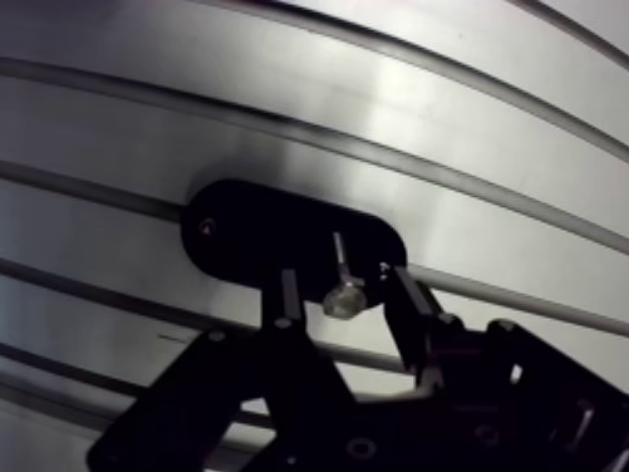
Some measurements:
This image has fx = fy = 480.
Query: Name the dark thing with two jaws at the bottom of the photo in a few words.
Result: A black robot gripper
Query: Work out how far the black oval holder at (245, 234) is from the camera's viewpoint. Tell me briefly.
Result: Looks like 210 mm.
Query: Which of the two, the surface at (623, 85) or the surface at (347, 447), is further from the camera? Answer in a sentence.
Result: That's the surface at (623, 85).
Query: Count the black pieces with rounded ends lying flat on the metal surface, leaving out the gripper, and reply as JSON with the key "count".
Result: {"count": 1}
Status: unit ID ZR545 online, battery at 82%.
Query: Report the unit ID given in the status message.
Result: The unit ID is ZR545.
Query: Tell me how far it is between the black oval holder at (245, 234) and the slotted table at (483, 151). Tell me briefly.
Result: About 121 mm apart.
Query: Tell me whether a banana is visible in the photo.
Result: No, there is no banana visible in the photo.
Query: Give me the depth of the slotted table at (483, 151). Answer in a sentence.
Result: I'd estimate 223 mm.
